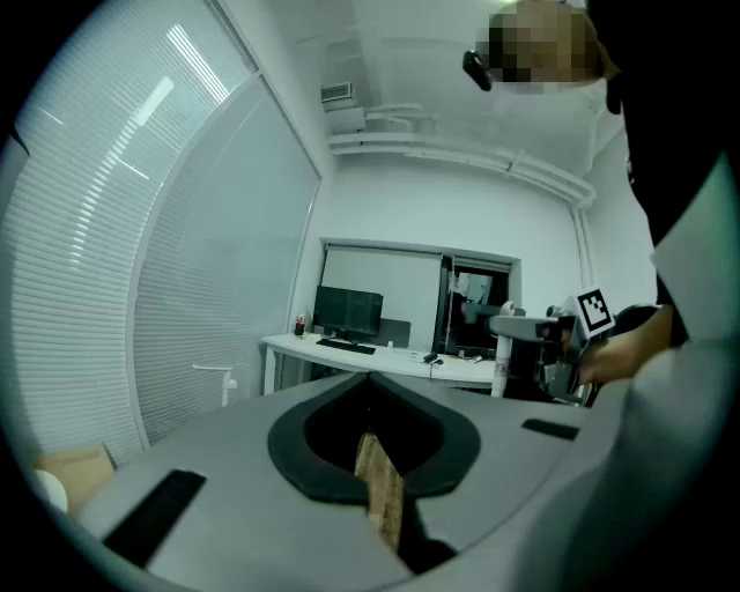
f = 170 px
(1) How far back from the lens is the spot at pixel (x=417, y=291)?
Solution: Estimated at 171cm.
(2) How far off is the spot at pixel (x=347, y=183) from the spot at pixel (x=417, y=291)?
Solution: They're about 149cm apart.
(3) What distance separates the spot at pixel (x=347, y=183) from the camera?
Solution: It's about 185cm away.
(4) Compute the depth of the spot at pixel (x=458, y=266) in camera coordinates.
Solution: 176cm from the camera.
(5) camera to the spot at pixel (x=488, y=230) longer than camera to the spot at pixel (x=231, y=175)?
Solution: yep
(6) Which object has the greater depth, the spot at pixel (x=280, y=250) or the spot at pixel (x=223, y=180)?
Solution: The more distant is the spot at pixel (x=280, y=250).
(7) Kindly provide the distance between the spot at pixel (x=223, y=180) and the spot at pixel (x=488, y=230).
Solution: approx 218cm
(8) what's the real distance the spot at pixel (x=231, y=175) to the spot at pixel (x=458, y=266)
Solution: roughly 206cm
